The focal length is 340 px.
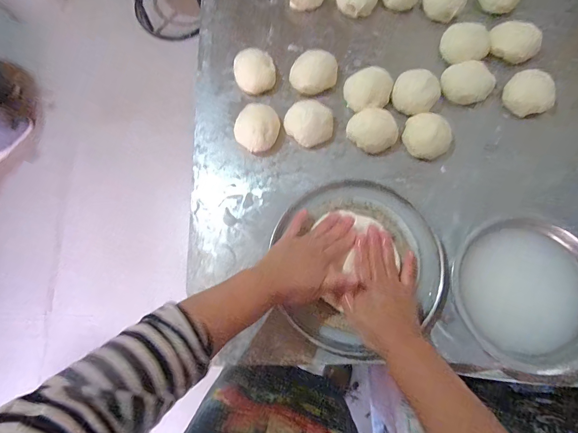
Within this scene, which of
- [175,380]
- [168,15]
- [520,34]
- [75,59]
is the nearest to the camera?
[175,380]

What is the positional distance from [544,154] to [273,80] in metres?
0.441

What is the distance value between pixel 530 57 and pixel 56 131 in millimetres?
1754

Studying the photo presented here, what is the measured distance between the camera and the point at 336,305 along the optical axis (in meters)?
0.465

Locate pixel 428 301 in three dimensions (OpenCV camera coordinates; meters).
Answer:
(0.193, 0.118, 0.473)

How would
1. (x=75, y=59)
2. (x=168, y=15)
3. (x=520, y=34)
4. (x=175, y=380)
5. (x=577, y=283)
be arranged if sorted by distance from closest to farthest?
(x=175, y=380) → (x=577, y=283) → (x=520, y=34) → (x=168, y=15) → (x=75, y=59)

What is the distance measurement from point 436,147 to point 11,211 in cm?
169.7

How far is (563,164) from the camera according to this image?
0.526 metres

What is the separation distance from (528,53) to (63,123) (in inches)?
68.99

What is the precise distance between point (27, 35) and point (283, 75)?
1900mm

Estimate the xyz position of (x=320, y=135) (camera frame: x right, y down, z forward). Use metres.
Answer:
(0.049, -0.124, 0.526)

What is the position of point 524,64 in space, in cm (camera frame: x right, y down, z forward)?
(38.6, -25.0, 55.9)

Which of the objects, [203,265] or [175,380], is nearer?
[175,380]

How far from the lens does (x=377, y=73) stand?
53.2 cm

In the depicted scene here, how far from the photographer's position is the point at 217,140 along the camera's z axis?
54.8cm

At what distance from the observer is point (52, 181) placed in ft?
5.022

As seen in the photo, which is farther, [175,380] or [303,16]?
[303,16]

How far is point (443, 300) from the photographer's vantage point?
1.585 ft

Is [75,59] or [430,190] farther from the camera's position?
[75,59]

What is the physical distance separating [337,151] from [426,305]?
0.264m

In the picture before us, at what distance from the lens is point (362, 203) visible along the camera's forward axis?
50.1 cm

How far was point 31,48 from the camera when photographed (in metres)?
1.773

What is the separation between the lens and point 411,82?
1.725 feet
